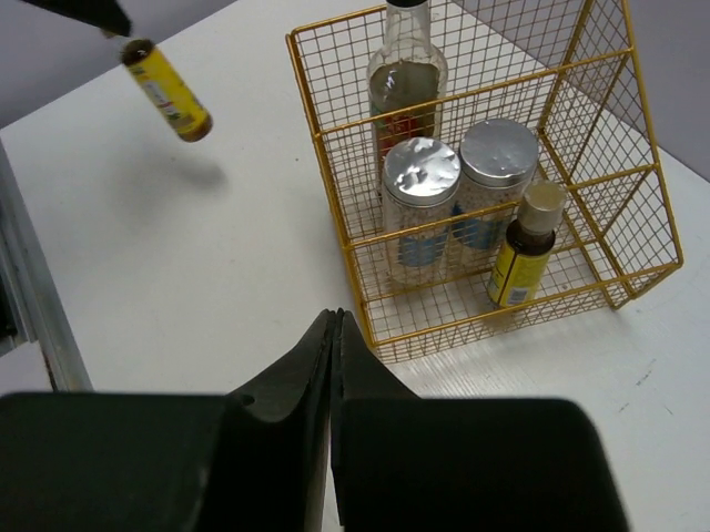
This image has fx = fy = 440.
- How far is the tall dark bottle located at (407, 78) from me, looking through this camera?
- It's roughly 0.325 m from the lens.
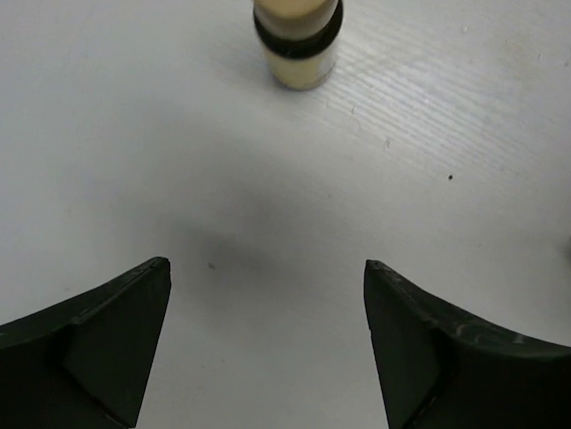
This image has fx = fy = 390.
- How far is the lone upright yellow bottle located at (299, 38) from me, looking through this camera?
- It's roughly 0.139 m from the lens.
